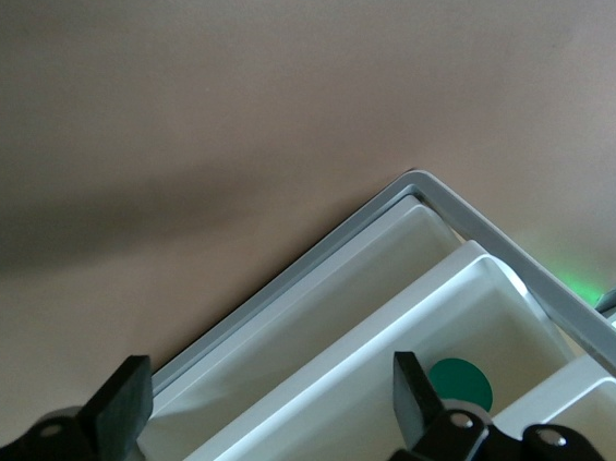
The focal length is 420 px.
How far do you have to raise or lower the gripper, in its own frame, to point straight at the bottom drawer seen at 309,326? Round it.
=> Down 3 centimetres
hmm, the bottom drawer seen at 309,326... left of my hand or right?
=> Right
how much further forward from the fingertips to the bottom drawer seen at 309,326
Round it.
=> 11 centimetres
